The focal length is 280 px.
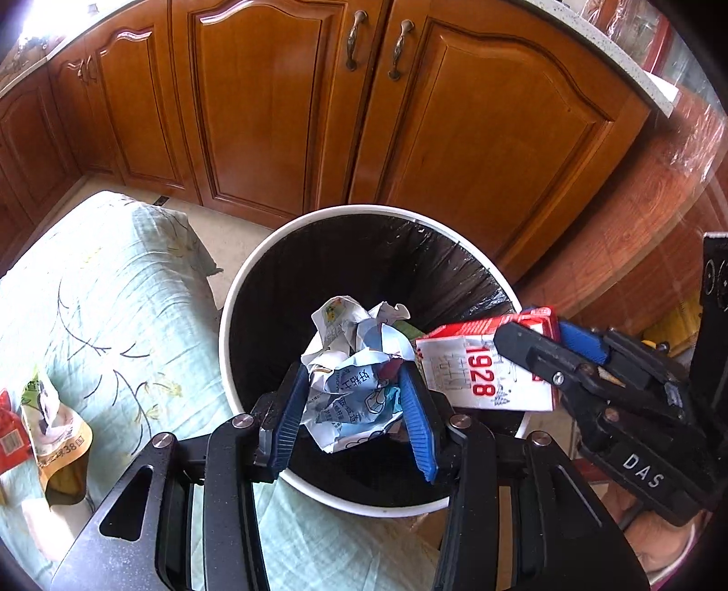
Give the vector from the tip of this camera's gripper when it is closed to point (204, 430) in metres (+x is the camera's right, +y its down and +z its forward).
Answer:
(-0.084, 0.042, 0.004)

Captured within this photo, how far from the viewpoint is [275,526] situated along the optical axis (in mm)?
115

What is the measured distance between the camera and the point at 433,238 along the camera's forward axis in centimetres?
21.8

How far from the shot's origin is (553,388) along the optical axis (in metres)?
0.106

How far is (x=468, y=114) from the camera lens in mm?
358

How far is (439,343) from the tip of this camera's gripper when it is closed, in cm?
5.8

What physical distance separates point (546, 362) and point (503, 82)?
1.422ft

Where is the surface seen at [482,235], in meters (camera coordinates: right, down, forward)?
(0.289, -0.139, 0.558)

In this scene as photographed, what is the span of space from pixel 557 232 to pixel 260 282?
585mm

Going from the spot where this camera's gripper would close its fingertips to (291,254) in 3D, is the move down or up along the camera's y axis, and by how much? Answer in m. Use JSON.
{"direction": "up", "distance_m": 0.066}

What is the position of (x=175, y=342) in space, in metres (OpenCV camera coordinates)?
(-0.114, 0.028, 0.157)

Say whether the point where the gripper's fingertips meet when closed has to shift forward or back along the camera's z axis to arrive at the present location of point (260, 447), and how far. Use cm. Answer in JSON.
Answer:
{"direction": "back", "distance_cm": 5.9}

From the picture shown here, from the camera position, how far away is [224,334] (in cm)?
13.4

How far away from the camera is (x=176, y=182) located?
2.358 ft

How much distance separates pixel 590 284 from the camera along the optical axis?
0.416 metres

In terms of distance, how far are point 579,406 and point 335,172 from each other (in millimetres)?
575

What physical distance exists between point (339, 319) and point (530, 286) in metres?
0.736

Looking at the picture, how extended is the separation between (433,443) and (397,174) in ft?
1.743

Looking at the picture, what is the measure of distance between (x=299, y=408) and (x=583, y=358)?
0.390 feet

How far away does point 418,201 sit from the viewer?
1.795 ft

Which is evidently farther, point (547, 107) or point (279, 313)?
point (547, 107)

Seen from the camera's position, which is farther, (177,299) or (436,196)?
(436,196)

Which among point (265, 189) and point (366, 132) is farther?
point (265, 189)

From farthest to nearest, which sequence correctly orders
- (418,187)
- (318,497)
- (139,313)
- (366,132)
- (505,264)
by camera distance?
(505,264)
(418,187)
(366,132)
(139,313)
(318,497)

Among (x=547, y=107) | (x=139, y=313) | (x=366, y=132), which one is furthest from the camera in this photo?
(x=366, y=132)

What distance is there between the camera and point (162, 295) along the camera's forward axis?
0.172m

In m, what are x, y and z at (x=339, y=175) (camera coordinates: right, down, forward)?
(-0.022, -0.260, 0.552)
